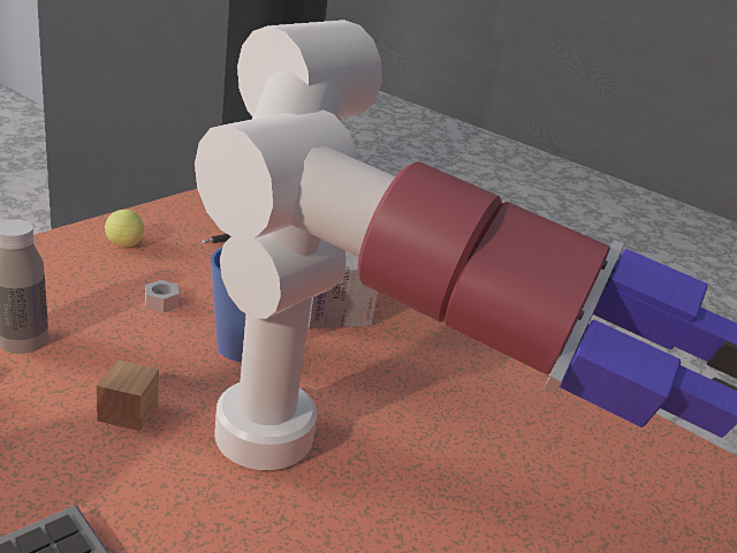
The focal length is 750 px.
Q1. Determine the distance from the nut @ (x=161, y=296) to the bottle @ (x=19, y=289).
A1. about 14.6 cm

Q2. Depth reading at the ball @ (x=124, y=228)?
A2. about 83.2 cm

Q3. Measure the point at (x=211, y=202) to the ball @ (x=124, y=228), straight line.
A3. about 46.0 cm

Q4. Tell me: the nut @ (x=161, y=296) or the cube @ (x=127, y=394), which is nearer the camera?
A4. the cube

Q5. Estimate the true distance between the point at (x=294, y=190) and the cube @ (x=127, y=394).
A5. about 28.9 cm

Q6. Give me the depth of the bottle @ (x=19, y=289).
A6. about 63.6 cm

Q7. camera to the point at (x=442, y=190) distance pls
A7. about 36.8 cm

